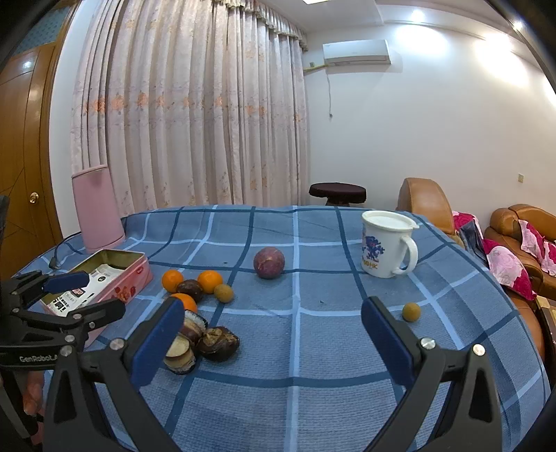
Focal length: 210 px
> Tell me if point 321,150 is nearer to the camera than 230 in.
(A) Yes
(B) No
A
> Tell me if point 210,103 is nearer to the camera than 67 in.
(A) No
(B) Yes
B
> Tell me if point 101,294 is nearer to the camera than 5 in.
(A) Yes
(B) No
B
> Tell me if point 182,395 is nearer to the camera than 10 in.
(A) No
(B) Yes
B
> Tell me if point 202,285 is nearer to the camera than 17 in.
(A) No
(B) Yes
B
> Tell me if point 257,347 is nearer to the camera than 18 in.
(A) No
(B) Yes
B
